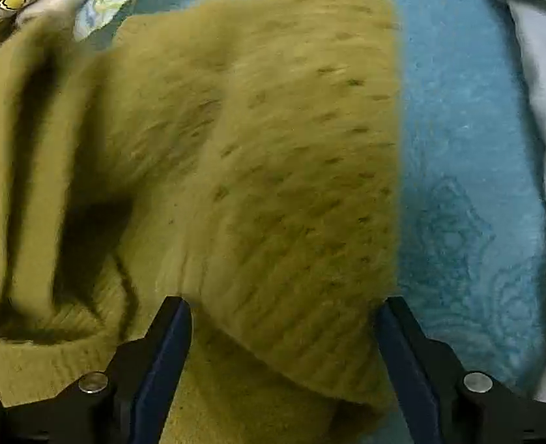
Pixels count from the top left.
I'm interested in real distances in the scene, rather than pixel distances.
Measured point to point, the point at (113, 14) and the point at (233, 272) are 0.279 m apart.
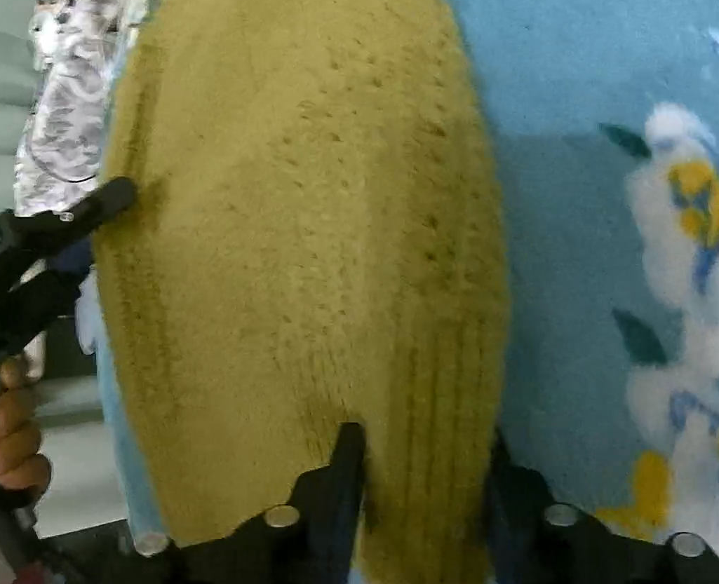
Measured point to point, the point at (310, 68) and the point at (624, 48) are 0.103 m apart.
